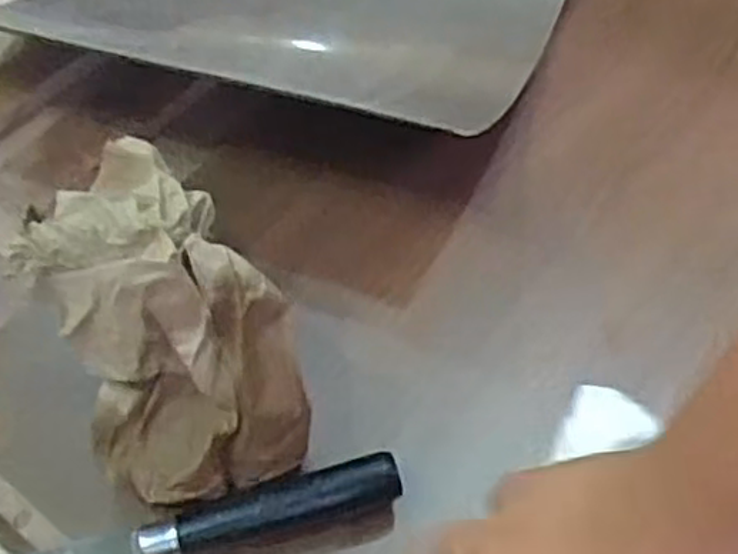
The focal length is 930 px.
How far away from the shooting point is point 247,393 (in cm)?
42.5

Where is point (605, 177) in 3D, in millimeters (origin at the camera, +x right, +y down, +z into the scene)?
(157, -66, 612)

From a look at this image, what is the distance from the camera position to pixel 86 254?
0.395 metres

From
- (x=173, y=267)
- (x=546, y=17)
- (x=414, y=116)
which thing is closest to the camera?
(x=173, y=267)

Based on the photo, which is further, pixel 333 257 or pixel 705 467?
pixel 333 257

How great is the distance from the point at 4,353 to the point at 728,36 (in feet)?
1.769

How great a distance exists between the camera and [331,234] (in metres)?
0.580

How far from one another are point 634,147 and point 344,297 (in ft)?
0.756

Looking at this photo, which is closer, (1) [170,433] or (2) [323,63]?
(1) [170,433]

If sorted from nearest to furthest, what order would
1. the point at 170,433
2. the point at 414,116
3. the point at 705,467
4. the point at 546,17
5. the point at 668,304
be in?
the point at 705,467, the point at 170,433, the point at 414,116, the point at 668,304, the point at 546,17

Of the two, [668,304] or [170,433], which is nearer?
[170,433]

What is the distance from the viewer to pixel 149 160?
46.1cm

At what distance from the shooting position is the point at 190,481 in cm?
43.6

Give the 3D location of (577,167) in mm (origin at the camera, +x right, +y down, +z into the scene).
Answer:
(139, -73, 618)

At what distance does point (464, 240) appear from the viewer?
0.582m

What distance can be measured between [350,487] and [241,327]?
0.337 ft

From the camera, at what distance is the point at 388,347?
0.542 meters

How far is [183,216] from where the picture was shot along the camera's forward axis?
0.441 meters

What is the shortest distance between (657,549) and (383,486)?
6.99 inches

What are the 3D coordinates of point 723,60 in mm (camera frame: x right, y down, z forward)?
(256, -156, 667)

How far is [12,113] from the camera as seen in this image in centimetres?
67.4

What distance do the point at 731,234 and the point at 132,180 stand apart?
0.364m

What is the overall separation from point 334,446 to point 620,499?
22.2cm
